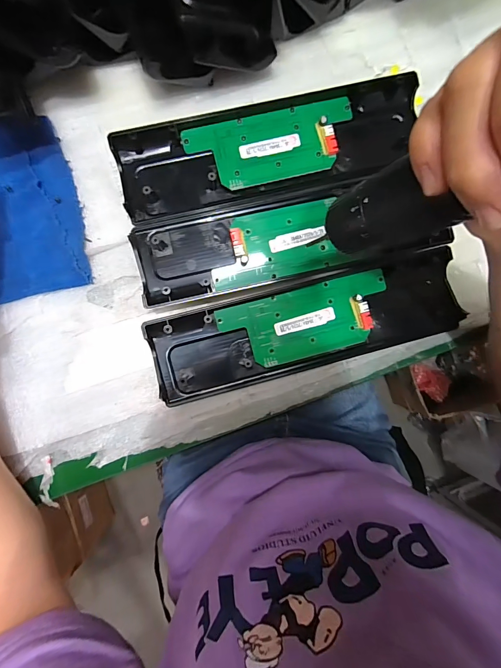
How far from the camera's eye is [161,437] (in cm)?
27.7

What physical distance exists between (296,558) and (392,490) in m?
0.101

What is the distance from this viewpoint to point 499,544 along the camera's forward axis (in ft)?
0.757

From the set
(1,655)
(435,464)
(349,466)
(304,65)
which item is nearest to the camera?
(1,655)

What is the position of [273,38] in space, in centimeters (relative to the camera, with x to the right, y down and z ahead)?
(1.8, -22.7, 26.7)

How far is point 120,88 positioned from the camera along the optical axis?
28.4cm

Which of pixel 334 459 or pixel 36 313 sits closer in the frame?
pixel 36 313

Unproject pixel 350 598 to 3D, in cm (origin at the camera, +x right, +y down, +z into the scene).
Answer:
(6.5, 17.1, 22.5)

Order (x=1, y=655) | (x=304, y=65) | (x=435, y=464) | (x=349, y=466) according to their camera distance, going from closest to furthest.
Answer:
(x=1, y=655) → (x=304, y=65) → (x=349, y=466) → (x=435, y=464)

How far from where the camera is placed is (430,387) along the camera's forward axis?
0.916 m

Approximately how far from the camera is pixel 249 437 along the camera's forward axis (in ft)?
1.456

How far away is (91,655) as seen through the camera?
23.3 cm

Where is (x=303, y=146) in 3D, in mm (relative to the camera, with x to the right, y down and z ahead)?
(43, -151, 279)

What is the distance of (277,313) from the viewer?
0.273m

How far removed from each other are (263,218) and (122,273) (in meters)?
0.122

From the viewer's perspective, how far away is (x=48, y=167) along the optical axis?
0.895 ft

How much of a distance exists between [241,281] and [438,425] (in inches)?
40.56

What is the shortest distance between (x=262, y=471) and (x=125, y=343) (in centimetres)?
21.4

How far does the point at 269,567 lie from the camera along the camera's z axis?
0.851 ft

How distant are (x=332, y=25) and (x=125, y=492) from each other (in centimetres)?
113.6

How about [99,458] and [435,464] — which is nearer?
[99,458]

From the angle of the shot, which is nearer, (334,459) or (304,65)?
(304,65)

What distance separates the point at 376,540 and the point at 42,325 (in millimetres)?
299
